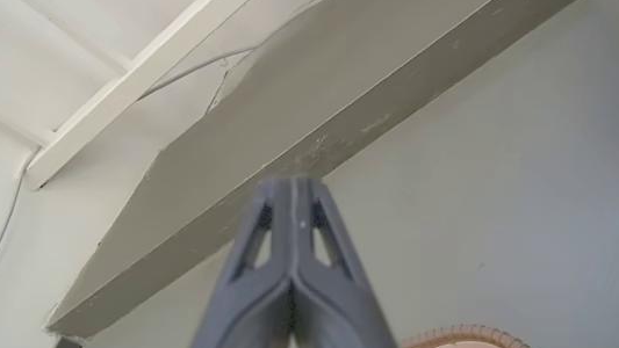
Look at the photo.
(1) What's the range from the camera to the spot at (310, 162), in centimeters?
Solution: 78.4 cm
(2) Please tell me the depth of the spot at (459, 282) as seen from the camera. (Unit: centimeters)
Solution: 57.9 cm
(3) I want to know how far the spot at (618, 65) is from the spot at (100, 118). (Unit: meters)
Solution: 0.681 m
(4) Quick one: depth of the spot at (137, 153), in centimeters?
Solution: 102.1 cm
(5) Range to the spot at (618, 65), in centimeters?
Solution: 58.9 cm
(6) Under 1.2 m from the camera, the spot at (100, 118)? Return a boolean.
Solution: true
